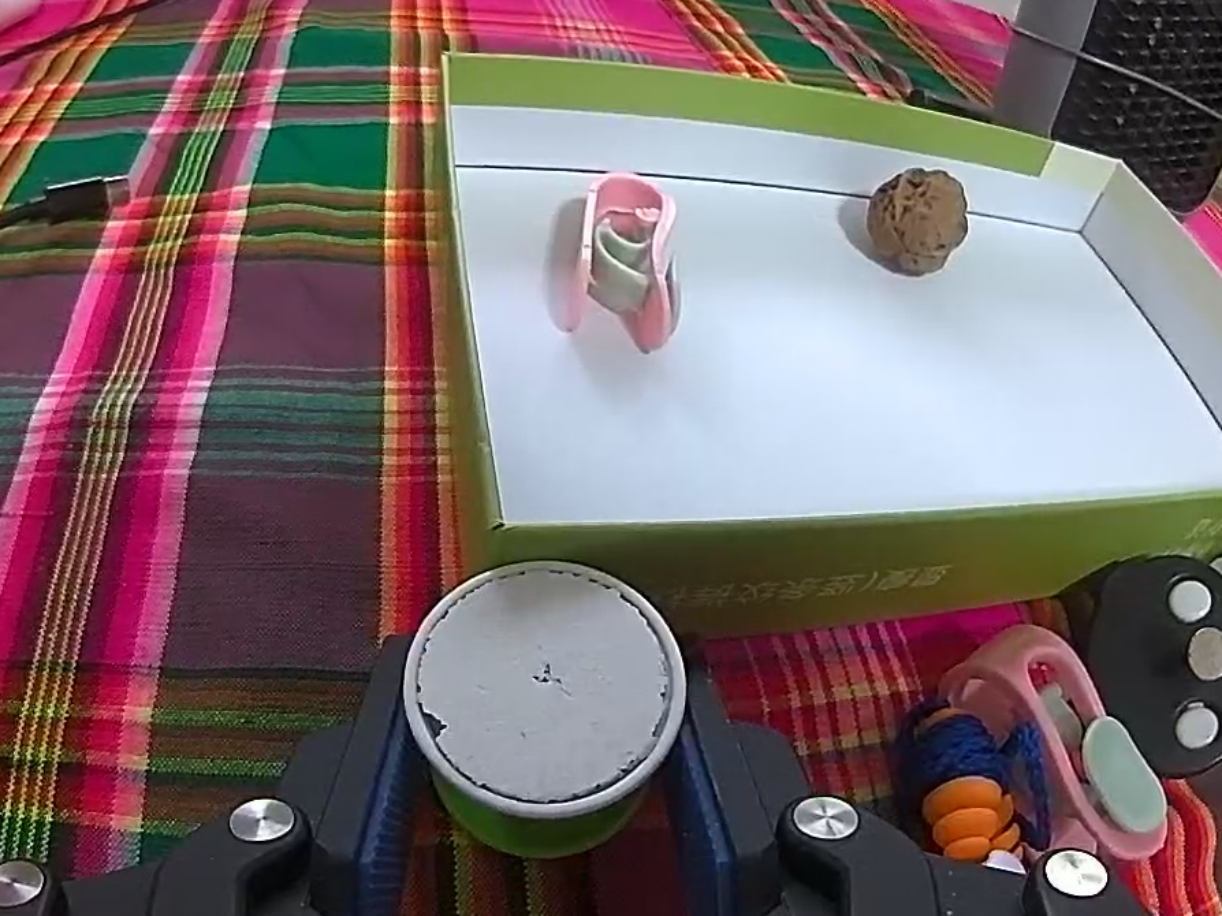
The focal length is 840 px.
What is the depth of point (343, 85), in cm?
25.3
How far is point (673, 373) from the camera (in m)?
0.181
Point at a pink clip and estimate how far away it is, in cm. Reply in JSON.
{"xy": [629, 261], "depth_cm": 18.7}
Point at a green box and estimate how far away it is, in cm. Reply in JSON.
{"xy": [813, 569], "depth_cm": 12.5}
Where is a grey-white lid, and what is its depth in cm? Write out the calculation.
Position in the image: (540, 699)
Edges: (426, 759), (677, 645)
Size in the image = √((677 - 426)² + (759 - 645)²) = 276 px
True size ≈ 3.4 cm
Depth = focal length × true size / size in the image = 840 × 3.4 / 276 = 10.3 cm
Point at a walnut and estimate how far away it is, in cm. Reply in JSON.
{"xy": [919, 220], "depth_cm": 20.5}
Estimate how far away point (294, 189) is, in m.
0.209
